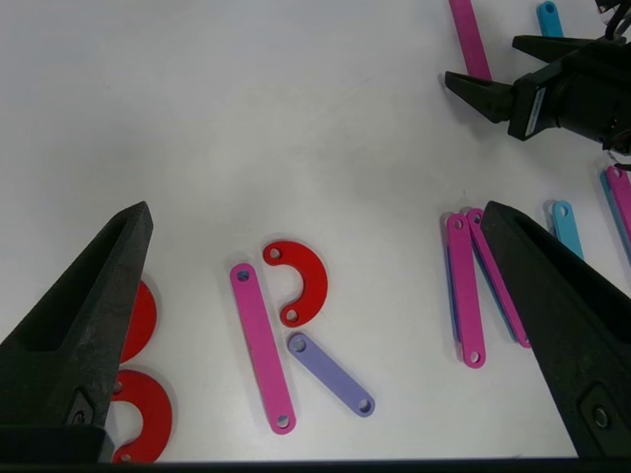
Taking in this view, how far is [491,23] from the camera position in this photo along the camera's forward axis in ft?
1.408

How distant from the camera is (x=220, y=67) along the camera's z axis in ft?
1.152

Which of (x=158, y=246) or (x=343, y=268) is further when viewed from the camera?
(x=343, y=268)

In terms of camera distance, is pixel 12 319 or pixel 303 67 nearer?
pixel 12 319

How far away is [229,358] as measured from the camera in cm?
32.1

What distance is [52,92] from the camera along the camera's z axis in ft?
1.032

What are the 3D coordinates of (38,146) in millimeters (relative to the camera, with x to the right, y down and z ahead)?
(-211, -69, 307)

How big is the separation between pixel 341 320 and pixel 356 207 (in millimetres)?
96

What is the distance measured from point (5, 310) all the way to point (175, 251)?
125 mm

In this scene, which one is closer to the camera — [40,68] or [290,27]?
[40,68]

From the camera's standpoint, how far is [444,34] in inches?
16.23

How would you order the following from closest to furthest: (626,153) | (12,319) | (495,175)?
(12,319) < (626,153) < (495,175)

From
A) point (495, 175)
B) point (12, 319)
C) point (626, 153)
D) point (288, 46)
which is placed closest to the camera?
point (12, 319)

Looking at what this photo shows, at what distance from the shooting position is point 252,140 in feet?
1.146

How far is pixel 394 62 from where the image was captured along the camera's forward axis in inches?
15.51

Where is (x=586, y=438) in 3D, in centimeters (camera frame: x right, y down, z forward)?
(5.4, 4.0, 8.8)

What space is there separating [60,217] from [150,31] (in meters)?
0.170

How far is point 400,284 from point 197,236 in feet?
0.568

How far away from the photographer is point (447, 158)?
1.291 feet

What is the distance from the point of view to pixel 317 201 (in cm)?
35.6

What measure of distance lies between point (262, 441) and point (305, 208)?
18.5 centimetres

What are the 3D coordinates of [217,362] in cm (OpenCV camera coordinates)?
(-7.4, 9.6, 31.8)

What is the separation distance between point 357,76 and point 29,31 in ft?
0.895
